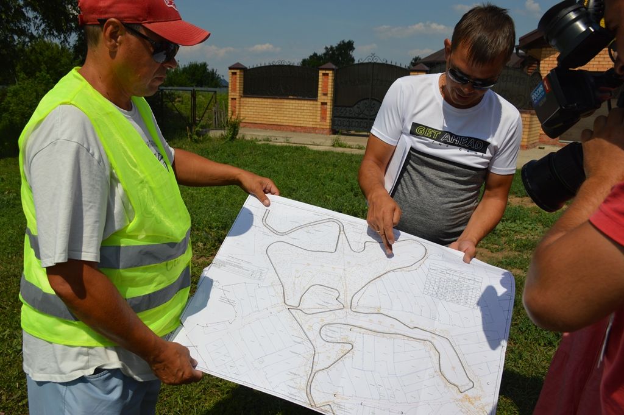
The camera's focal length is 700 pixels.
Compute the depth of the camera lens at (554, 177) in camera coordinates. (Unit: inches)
59.7 inches
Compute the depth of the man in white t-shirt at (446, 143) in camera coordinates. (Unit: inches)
82.4 inches
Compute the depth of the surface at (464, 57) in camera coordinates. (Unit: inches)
76.4 inches
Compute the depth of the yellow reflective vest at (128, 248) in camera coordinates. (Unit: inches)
58.4 inches
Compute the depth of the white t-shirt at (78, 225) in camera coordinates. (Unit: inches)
53.6 inches
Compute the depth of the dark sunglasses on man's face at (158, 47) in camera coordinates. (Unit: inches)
58.8 inches
